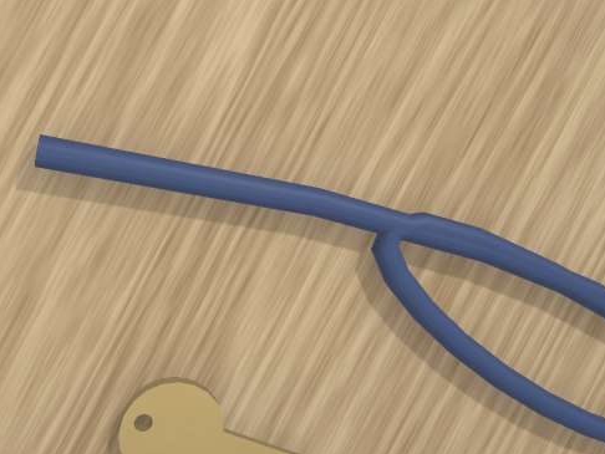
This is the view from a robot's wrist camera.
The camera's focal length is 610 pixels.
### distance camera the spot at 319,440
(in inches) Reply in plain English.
The spot at 319,440 has a depth from the camera of 5.9 inches.

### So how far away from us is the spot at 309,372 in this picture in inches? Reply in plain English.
The estimated depth of the spot at 309,372 from the camera is 5.8 inches.

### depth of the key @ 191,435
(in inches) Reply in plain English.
The key @ 191,435 appears at a camera distance of 5.4 inches.

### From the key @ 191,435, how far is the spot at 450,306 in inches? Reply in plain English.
The distance separating the key @ 191,435 and the spot at 450,306 is roughly 2.8 inches.

